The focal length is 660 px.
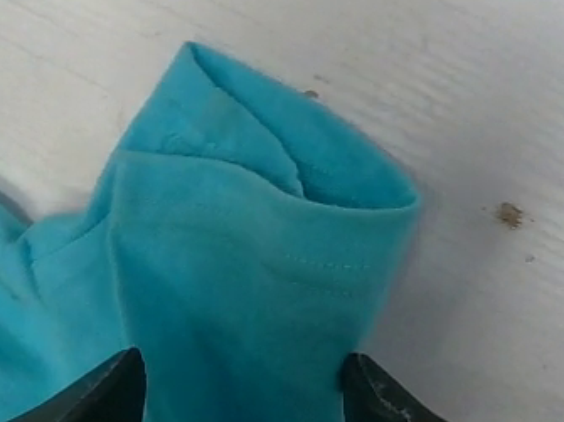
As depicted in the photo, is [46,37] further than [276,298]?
Yes

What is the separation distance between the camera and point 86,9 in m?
0.180

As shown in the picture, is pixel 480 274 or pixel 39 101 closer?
pixel 480 274

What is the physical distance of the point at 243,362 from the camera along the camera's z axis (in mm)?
163

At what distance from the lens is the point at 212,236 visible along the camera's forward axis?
6.47 inches

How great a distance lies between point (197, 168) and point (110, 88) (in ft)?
0.120

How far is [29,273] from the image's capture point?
0.589ft

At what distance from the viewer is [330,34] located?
16.4 cm

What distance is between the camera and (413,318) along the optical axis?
0.163m

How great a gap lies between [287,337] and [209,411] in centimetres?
2.8

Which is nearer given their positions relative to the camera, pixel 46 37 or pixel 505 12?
pixel 505 12

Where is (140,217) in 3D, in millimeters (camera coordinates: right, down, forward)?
(-36, 2, 167)

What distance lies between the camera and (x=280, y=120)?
0.546 ft

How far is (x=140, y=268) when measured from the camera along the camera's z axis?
0.549 feet

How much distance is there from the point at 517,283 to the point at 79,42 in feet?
0.423

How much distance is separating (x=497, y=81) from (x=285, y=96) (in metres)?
0.049

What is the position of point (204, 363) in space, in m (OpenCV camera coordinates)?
(-0.020, 0.039, 0.165)

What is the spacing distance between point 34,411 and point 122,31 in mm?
110

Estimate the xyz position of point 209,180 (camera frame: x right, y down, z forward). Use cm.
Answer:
(-1.8, -0.7, 16.5)

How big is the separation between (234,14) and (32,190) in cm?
7.6

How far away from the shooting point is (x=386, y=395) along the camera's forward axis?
0.113 meters
